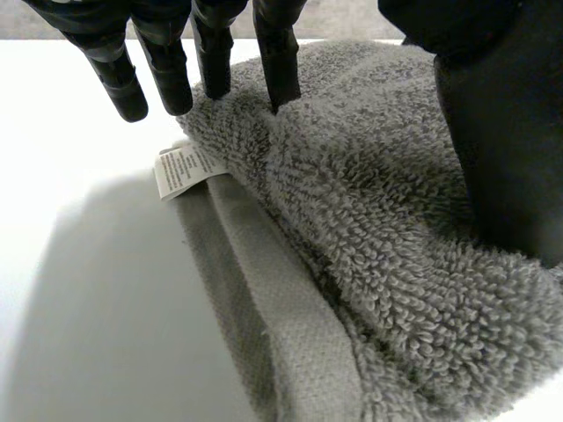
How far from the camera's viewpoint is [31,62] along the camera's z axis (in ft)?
1.372

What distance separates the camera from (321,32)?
0.714 m

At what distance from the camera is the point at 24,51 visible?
1.509ft

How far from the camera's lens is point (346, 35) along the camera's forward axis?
2.427 feet

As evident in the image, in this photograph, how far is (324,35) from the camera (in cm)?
72.1

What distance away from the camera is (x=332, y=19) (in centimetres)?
71.0

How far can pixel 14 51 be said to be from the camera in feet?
1.502

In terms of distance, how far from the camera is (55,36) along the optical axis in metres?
0.547
